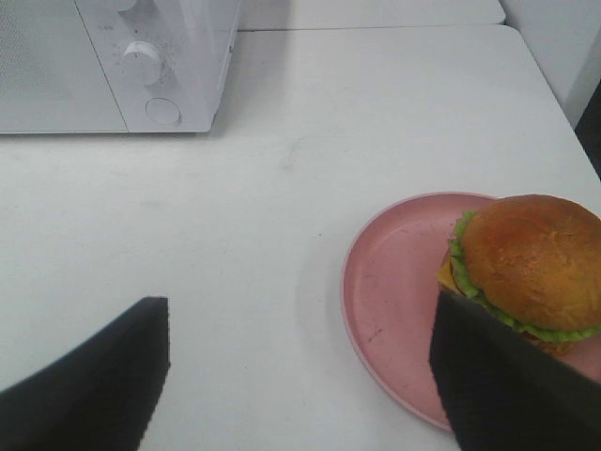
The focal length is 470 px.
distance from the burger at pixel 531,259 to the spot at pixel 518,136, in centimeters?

~26.2 centimeters

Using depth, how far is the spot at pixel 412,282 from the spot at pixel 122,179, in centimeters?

~31.9 centimeters

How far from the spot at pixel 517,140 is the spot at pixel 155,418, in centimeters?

~45.2 centimeters

